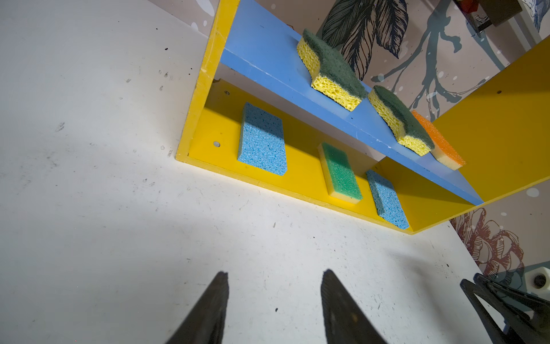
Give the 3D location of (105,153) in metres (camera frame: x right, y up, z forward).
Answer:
(-0.177, 0.018, 0.200)

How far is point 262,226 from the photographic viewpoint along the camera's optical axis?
9.91 inches

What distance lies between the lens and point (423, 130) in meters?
0.273

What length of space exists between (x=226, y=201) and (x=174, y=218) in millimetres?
62

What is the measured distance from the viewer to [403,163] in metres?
0.258

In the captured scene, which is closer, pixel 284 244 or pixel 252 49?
pixel 252 49

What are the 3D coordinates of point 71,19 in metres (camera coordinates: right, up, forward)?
(-0.292, 0.205, 0.270)

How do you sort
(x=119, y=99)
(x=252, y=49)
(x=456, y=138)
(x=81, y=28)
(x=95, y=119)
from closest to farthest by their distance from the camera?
1. (x=252, y=49)
2. (x=95, y=119)
3. (x=119, y=99)
4. (x=81, y=28)
5. (x=456, y=138)

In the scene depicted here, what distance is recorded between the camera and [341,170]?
376 millimetres

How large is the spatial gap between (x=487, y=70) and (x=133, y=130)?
94.1 centimetres

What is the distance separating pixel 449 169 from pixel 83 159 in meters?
0.521

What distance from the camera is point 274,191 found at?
0.295 metres

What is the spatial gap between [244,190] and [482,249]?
2.592 ft

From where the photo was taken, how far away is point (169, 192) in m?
0.212

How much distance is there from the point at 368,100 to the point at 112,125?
35.8cm

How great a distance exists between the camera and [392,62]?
0.576m

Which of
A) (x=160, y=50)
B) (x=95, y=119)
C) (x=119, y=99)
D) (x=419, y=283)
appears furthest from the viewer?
(x=419, y=283)

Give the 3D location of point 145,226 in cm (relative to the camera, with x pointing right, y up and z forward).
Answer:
(-12.3, -4.8, 18.4)

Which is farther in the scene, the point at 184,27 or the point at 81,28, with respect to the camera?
the point at 184,27

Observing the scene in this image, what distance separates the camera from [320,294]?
24.3 cm

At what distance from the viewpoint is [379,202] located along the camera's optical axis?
409mm

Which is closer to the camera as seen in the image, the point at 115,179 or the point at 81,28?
the point at 115,179

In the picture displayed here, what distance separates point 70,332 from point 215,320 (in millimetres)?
133
